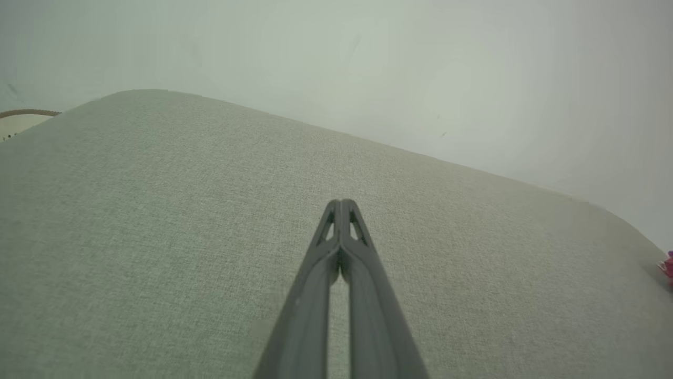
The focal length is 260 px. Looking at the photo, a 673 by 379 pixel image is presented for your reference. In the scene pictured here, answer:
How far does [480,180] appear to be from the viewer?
0.411 metres

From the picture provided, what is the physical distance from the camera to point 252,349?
0.147m

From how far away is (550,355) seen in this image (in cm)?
19.2

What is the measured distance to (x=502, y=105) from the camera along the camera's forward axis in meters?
0.548

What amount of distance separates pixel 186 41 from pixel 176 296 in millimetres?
516

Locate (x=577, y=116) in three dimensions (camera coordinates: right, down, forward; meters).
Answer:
(0.547, -0.150, 0.552)

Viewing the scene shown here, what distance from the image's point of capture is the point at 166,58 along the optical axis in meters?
0.506

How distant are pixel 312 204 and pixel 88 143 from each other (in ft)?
0.767

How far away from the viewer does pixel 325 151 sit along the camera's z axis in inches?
13.48

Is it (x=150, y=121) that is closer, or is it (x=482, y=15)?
(x=150, y=121)

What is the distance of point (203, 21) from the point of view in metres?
0.472

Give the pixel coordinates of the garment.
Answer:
[668,266]

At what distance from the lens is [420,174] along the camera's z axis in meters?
0.363

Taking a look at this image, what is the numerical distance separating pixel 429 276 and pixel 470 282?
0.135 ft

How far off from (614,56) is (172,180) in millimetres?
795

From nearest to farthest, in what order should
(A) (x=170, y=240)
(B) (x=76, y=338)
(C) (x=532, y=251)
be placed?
1. (B) (x=76, y=338)
2. (A) (x=170, y=240)
3. (C) (x=532, y=251)

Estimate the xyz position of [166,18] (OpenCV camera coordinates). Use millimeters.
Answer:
(-316, -309, 469)

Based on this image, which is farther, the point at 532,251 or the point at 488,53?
the point at 488,53
